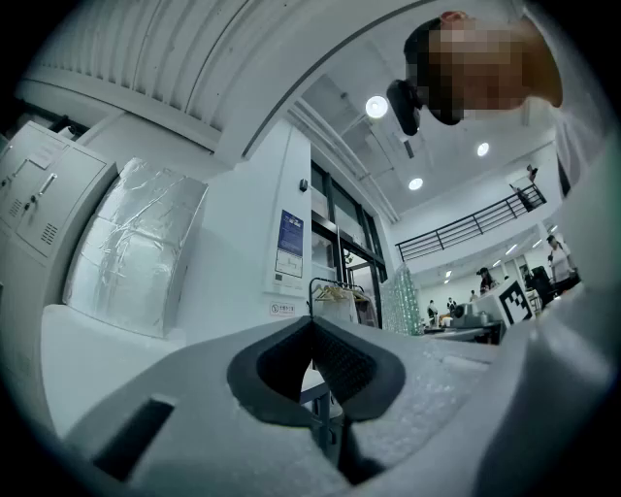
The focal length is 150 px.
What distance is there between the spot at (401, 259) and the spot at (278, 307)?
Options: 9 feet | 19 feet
19 feet
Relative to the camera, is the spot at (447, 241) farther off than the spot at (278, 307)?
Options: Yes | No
Yes
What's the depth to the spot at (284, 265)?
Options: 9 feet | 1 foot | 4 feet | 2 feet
4 feet
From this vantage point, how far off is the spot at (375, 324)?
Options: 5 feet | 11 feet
5 feet
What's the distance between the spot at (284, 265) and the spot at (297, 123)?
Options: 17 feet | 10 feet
10 feet
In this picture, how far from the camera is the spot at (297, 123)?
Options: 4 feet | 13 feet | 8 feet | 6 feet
8 feet
